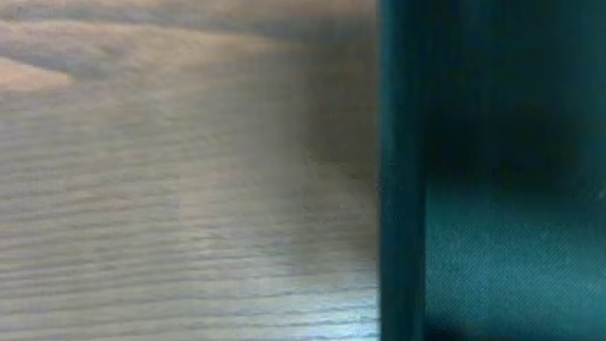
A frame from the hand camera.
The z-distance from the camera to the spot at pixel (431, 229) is 6.6 inches.
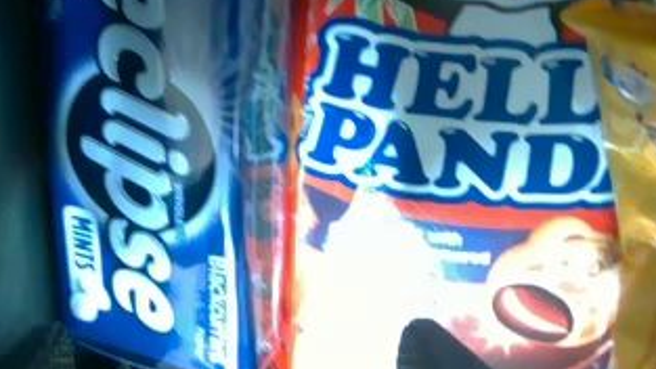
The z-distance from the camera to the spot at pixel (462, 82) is 4.2 inches.
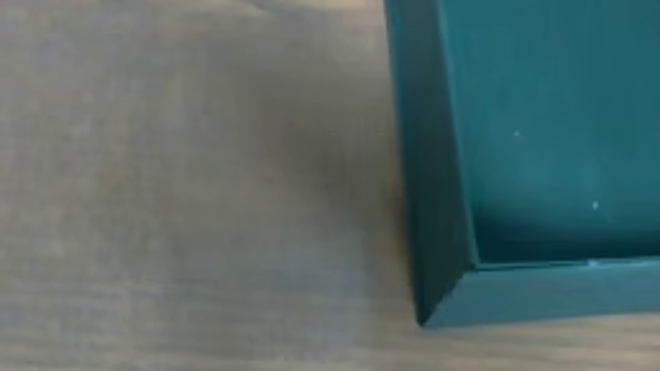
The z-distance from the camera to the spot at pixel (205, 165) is 14.5 inches.
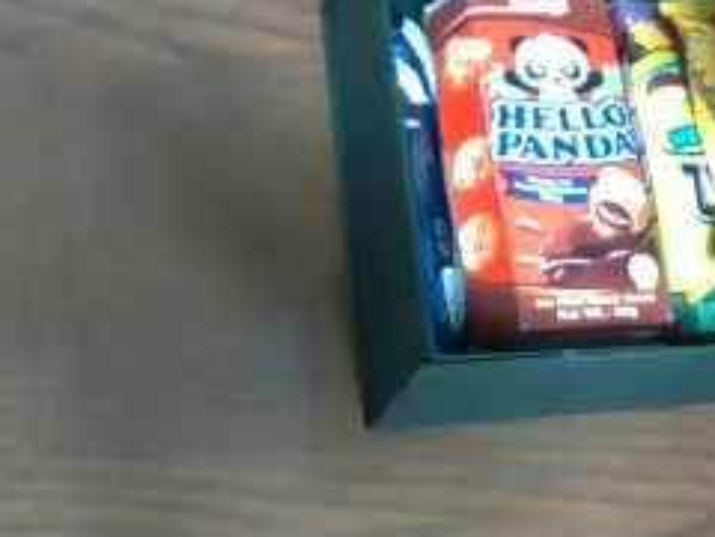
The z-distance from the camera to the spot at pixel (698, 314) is 13.9 inches.
